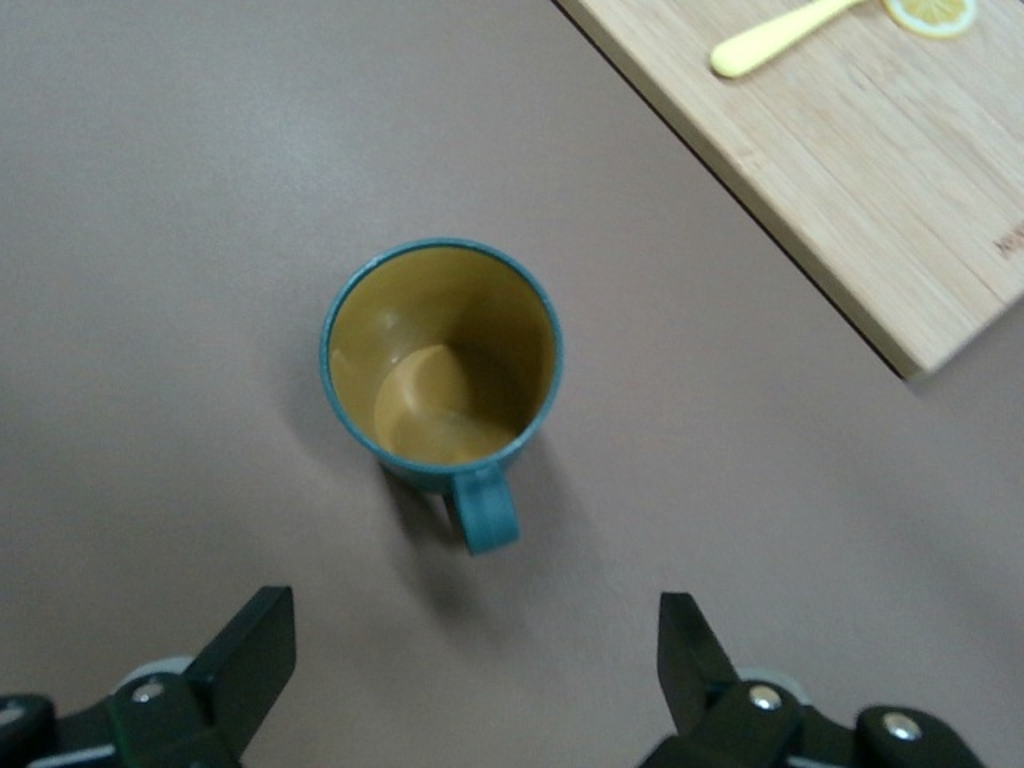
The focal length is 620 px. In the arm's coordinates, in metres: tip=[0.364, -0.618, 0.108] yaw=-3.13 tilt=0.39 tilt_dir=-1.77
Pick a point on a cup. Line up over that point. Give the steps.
Cup: at (442, 335)
Where the gripper would land: (473, 607)
Offset right in the image ≈ -0.016 m
Offset up in the image ≈ 0.124 m
Image right, in the arm's axes = (cos(yaw), sin(yaw)) = (cos(-3.13), sin(-3.13)) = (-1.000, -0.012)
Image up, in the arm's axes = (-sin(yaw), cos(yaw)) = (0.012, -1.000)
Move = offset right * image right + offset up * image up = -0.016 * (-1.000, -0.012) + 0.124 * (0.012, -1.000) = (0.017, -0.124) m
Goal = tip + move = (0.364, -0.618) + (0.017, -0.124) = (0.381, -0.742) m
Length of the move = sqrt(0.017^2 + (-0.124)^2) = 0.125 m
Lined up to begin with (within 0.02 m)? 0.125 >= 0.02, so no
